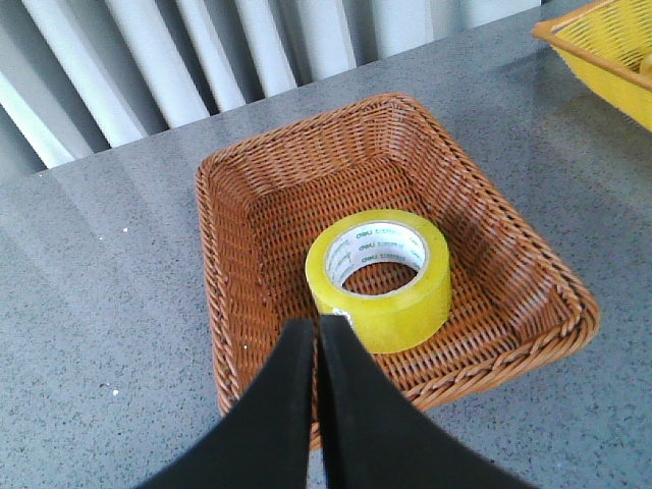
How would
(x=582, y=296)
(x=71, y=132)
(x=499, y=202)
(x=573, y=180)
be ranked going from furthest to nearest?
(x=71, y=132)
(x=573, y=180)
(x=499, y=202)
(x=582, y=296)

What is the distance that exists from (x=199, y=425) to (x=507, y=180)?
362 mm

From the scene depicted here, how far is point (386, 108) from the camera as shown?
1.724ft

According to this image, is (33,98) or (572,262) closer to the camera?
(572,262)

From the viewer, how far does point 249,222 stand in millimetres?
513

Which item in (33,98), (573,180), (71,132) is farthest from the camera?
(71,132)

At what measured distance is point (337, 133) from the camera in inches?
20.94

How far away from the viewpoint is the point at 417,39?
0.734 metres

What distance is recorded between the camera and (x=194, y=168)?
630mm

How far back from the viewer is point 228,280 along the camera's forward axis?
402 millimetres

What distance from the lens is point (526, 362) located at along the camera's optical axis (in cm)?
29.1

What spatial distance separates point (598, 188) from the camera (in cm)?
46.8

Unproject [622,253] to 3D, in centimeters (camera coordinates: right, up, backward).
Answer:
(24.2, -2.5, -41.1)

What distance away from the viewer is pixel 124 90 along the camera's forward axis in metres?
0.684

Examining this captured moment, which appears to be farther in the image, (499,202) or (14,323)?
(14,323)

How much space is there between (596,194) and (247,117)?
44.2 cm

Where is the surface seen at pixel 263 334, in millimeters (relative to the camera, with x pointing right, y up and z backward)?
(-50, -88, -391)

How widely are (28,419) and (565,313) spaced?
42.5 cm

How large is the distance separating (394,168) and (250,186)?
15.6 centimetres

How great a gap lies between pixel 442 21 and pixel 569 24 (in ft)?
0.717

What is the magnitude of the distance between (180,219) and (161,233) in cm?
2.6

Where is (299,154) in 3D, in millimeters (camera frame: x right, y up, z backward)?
(-30, 72, -534)

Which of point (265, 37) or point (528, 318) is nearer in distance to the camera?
point (528, 318)
